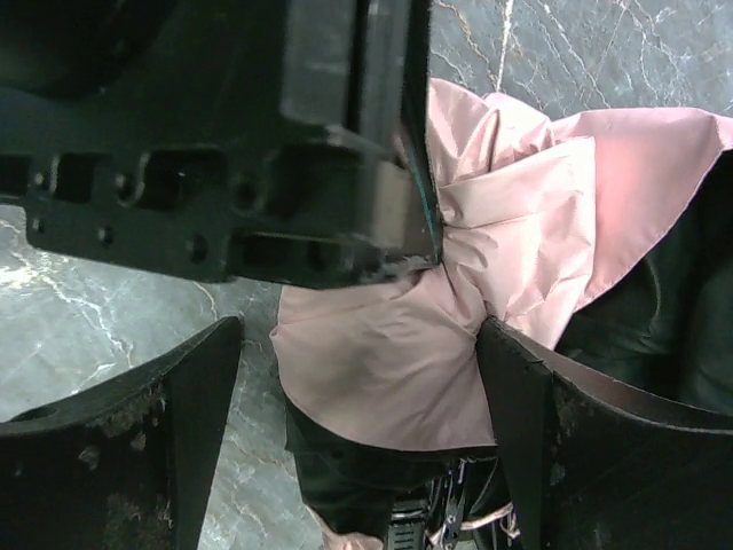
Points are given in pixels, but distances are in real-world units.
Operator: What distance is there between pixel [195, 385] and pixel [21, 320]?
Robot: 0.074 m.
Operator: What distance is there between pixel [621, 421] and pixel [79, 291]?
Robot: 0.151 m.
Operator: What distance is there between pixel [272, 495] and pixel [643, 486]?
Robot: 0.129 m.
